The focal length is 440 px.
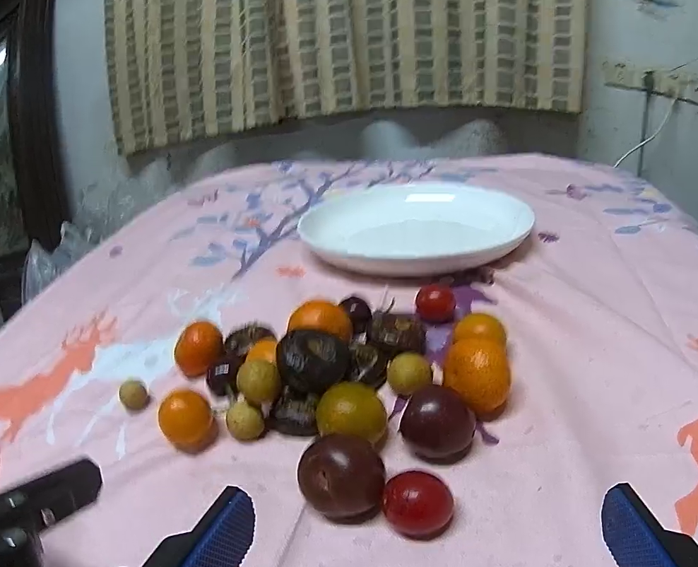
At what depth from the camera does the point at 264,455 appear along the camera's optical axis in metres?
0.23

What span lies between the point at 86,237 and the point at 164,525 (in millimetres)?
1662

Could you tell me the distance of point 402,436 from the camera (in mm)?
213

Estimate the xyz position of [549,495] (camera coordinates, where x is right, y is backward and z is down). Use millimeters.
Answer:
(95, -176, 101)

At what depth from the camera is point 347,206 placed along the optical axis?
1.840 ft

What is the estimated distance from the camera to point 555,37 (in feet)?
2.90

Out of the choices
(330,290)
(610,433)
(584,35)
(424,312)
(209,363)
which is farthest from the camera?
(584,35)

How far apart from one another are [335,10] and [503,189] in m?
0.73

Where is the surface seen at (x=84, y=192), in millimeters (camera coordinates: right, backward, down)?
(-1099, -1536, -420)

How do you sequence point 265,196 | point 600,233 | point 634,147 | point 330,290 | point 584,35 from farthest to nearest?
point 634,147 → point 584,35 → point 265,196 → point 600,233 → point 330,290

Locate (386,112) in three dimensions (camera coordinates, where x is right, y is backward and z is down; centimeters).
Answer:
(8.8, -119.1, -49.6)

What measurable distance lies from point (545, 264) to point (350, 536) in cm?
32.4

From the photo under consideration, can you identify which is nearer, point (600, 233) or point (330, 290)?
point (330, 290)

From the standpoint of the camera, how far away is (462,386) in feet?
0.75

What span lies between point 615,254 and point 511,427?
284 millimetres

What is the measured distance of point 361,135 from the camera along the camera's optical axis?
1.23m

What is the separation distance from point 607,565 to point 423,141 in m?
1.20

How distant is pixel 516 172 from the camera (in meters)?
0.71

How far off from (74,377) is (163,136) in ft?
3.65

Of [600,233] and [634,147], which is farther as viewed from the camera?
[634,147]

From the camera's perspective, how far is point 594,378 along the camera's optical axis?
9.60 inches

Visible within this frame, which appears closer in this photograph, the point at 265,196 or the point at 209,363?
the point at 209,363

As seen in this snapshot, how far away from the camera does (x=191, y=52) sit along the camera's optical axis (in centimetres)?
117.7
